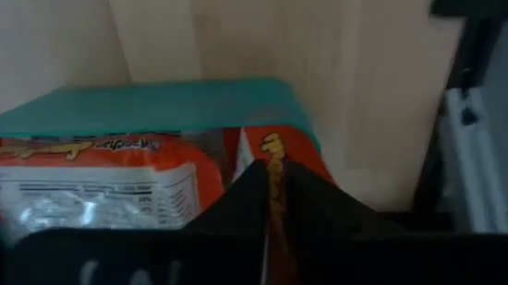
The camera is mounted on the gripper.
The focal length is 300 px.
In the gripper frame, the vertical correction needed to align with the orange-red packet at (x=273, y=154) is 0.9 cm up.
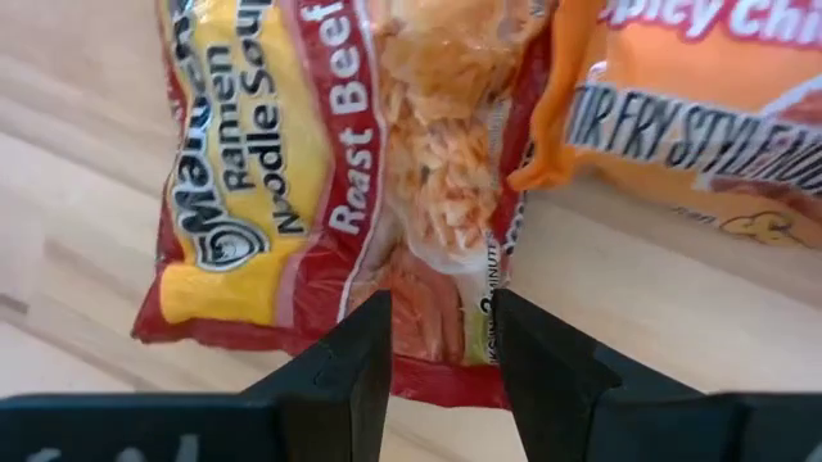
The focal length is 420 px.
In the gripper frame, the vertical correction needed to align with the red-and-yellow Roast Beef packet at (x=296, y=193) is 2.6 cm up.
